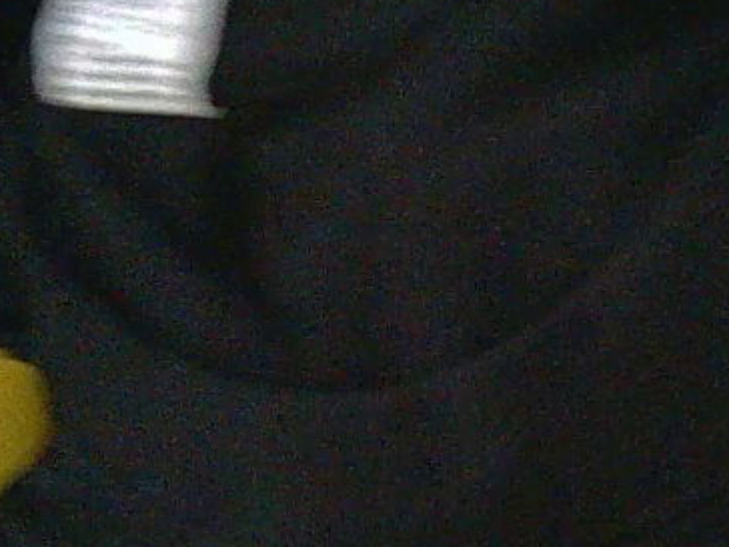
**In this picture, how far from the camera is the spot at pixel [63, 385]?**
approximately 13.8 cm

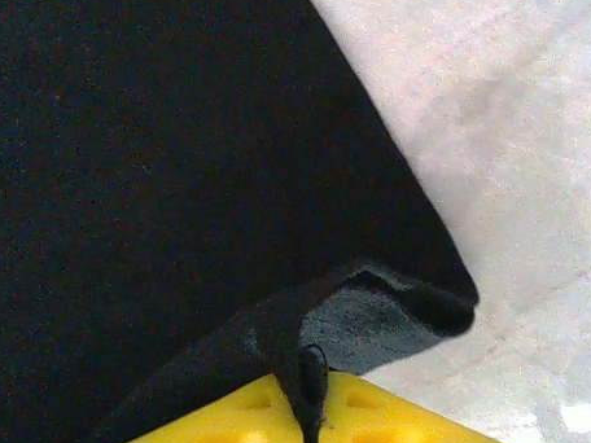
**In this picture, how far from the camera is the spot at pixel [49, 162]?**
approximately 20.4 cm

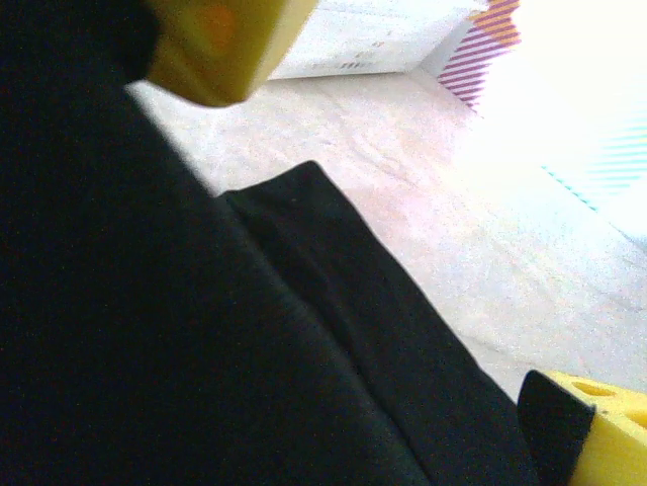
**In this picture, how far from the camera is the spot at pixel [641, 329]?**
approximately 33.9 cm

